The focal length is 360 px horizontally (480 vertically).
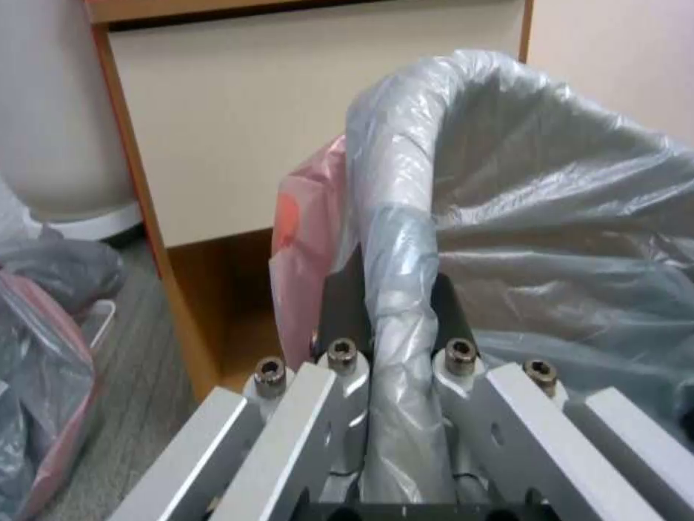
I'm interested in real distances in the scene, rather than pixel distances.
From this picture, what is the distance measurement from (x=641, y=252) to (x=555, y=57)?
69.9cm

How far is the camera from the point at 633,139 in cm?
14.1

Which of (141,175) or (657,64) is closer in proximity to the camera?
(141,175)

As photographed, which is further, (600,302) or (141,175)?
(141,175)

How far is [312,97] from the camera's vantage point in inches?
13.02

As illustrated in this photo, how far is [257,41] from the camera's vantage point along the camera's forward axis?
30.6 cm

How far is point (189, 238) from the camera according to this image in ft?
1.184

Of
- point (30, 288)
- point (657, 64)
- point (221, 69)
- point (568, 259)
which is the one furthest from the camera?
point (657, 64)

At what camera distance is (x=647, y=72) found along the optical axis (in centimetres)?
72.8

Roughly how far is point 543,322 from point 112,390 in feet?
2.302

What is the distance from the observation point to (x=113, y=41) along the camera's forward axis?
28.9 cm

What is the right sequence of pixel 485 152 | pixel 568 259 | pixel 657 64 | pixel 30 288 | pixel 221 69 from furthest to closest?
1. pixel 657 64
2. pixel 30 288
3. pixel 221 69
4. pixel 568 259
5. pixel 485 152

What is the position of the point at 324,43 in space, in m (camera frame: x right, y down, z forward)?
(-0.019, -0.141, 0.315)

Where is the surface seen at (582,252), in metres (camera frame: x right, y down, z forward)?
(0.110, -0.003, 0.168)

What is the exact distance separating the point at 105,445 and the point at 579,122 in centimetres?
66.9

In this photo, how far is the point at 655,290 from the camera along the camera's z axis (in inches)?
6.50

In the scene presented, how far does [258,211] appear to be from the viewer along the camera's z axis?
14.31 inches

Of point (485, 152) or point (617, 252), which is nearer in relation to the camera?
point (485, 152)

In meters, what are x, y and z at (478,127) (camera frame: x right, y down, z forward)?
(0.048, -0.036, 0.132)

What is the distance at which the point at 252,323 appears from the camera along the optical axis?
1.998ft

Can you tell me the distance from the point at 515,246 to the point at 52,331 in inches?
24.91

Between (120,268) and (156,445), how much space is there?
16.82 inches
